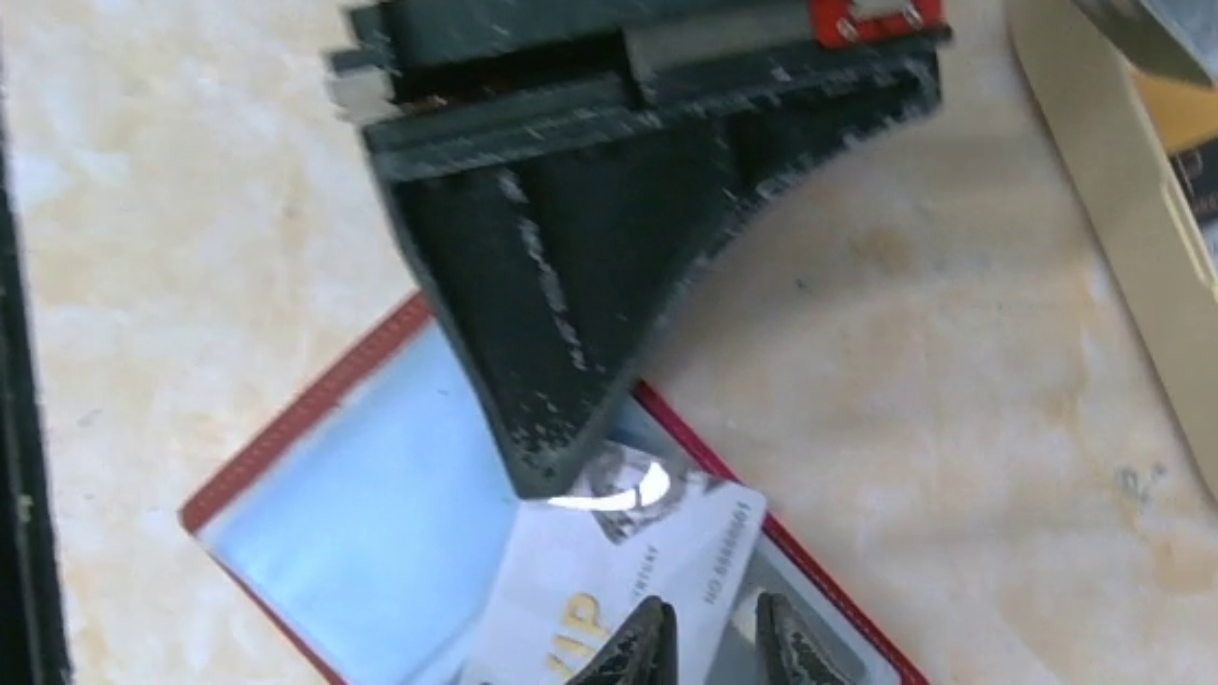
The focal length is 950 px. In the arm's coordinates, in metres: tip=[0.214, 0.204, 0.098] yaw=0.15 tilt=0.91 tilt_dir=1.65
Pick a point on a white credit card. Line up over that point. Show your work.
White credit card: at (647, 533)
Where the gripper would land: (693, 587)
Offset right in the picture ≈ -0.011 m
Offset up in the picture ≈ 0.013 m
Picture right, in the arm's axes = (cos(yaw), sin(yaw)) = (cos(0.15), sin(0.15)) = (0.989, 0.149)
Picture up, in the arm's axes = (-sin(yaw), cos(yaw)) = (-0.149, 0.989)
Move = offset right · picture right + offset up · picture up = -0.011 · (0.989, 0.149) + 0.013 · (-0.149, 0.989) = (-0.013, 0.011) m
Goal = tip + move = (0.214, 0.204) + (-0.013, 0.011) = (0.201, 0.215) m
Length of the move = √((-0.013)² + 0.011²) = 0.017 m
Already lined up (within 0.02 m)? 0.017 < 0.02, so yes
